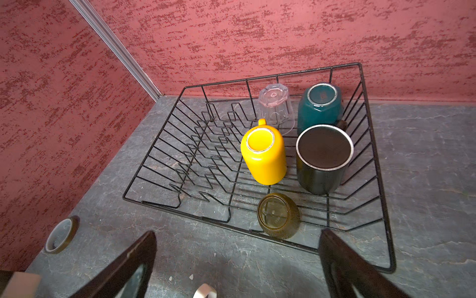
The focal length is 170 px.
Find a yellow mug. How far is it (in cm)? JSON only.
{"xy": [263, 153], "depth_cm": 28.3}
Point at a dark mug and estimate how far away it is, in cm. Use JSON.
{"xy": [324, 146], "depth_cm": 25.9}
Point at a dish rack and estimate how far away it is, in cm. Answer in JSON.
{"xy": [192, 180], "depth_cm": 46.1}
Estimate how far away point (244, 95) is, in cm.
59.5
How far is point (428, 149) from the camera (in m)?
0.318
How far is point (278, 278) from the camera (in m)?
0.289
